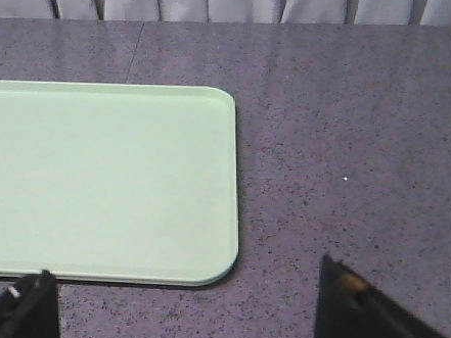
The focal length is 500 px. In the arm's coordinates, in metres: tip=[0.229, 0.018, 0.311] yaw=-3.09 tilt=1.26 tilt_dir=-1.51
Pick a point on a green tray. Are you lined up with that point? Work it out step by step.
Green tray: pixel (46, 176)
Going straight down, the gripper lands: below the image
Gap right in the image: about -0.131 m
Gap up in the image: about 0.280 m
Image right, in the arm's axes = (cos(yaw), sin(yaw)) = (cos(-3.09), sin(-3.09)) = (-0.999, -0.052)
Image up, in the arm's axes = (-sin(yaw), cos(yaw)) = (0.052, -0.999)
Move = gap right * image right + gap up * image up = -0.131 * (-0.999, -0.052) + 0.280 * (0.052, -0.999) = (0.145, -0.273) m
Target = tip + move = (0.229, 0.018) + (0.145, -0.273) = (0.374, -0.255) m
Length of the move = sqrt(0.145^2 + (-0.273)^2) = 0.309 m
Lined up (within 0.02 m)? 0.309 >= 0.02, so no
